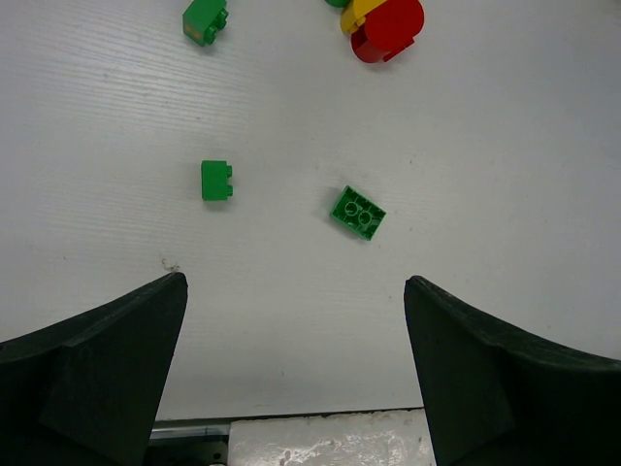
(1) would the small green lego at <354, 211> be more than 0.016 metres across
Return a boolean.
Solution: true
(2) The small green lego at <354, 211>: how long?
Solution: The real-world length of the small green lego at <354, 211> comes to approximately 0.045 metres.
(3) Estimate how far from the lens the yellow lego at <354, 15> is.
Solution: Seen from the camera, the yellow lego at <354, 15> lies at a depth of 0.321 metres.
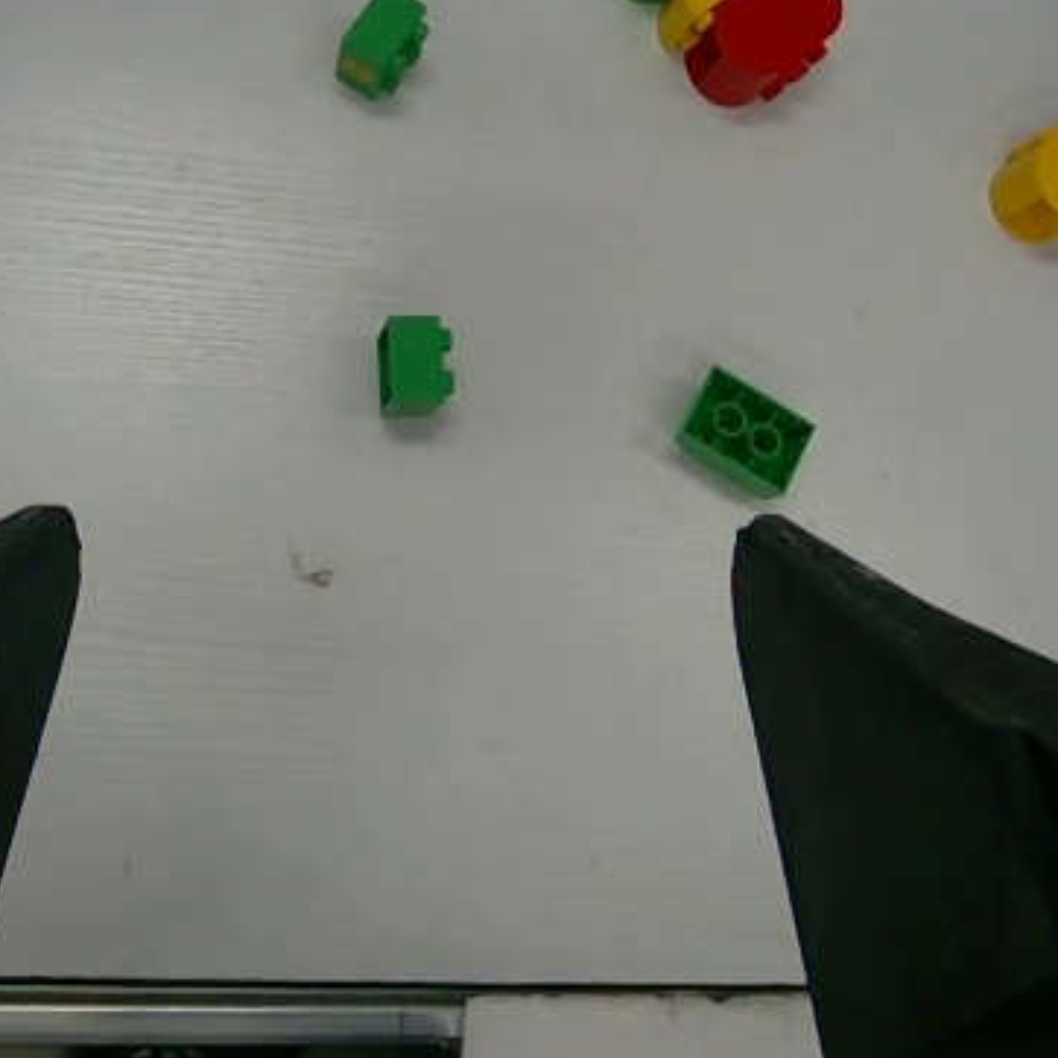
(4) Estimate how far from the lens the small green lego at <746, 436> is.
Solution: Seen from the camera, the small green lego at <746, 436> lies at a depth of 0.432 metres.
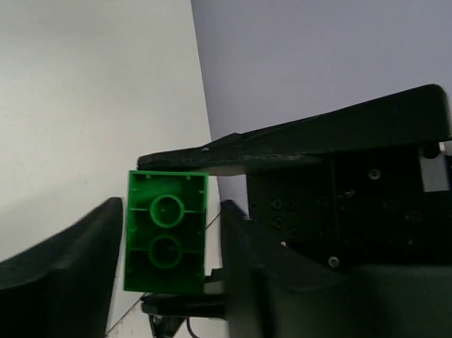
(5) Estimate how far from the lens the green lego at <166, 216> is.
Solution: Seen from the camera, the green lego at <166, 216> lies at a depth of 0.137 metres.
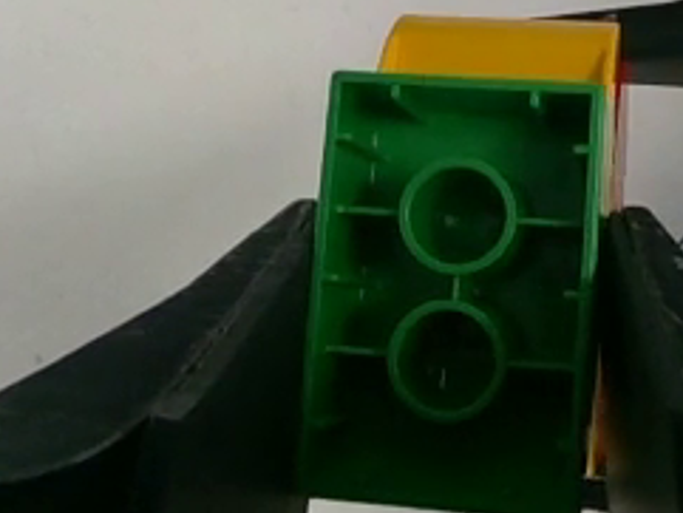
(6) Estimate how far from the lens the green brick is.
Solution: Seen from the camera, the green brick lies at a depth of 0.131 metres.
